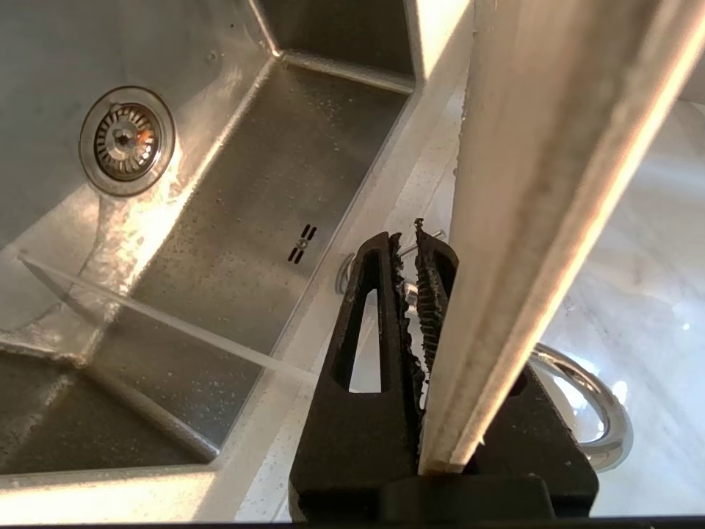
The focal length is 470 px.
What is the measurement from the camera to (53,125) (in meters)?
0.423

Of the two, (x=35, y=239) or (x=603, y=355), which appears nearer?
(x=35, y=239)

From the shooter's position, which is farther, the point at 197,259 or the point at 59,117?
the point at 197,259

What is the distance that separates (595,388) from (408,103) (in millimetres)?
393

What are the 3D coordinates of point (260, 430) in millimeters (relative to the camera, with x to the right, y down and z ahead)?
(-99, 177, 504)

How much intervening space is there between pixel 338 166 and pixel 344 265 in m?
0.128

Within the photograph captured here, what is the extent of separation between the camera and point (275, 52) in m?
0.633

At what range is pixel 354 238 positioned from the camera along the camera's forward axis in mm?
555

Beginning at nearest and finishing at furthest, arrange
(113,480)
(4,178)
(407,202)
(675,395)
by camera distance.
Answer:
(113,480) → (4,178) → (675,395) → (407,202)

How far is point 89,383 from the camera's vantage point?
1.711 ft

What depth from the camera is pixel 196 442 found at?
19.45 inches

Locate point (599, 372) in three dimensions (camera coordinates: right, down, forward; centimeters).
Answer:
(28.4, 12.5, 53.3)

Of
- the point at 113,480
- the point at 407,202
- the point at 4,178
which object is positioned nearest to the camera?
the point at 113,480

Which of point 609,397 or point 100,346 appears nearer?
point 609,397

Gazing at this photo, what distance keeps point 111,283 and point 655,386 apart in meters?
0.626

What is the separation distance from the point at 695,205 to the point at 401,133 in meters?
0.384

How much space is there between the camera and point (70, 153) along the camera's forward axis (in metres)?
0.446

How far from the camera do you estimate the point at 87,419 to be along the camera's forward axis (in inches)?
17.54

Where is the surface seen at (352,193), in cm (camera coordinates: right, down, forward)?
(-0.1, -8.5, 56.7)

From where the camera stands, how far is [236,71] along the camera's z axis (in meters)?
0.593

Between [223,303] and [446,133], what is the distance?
1.291 feet

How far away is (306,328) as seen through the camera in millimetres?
523

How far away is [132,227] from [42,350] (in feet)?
0.515
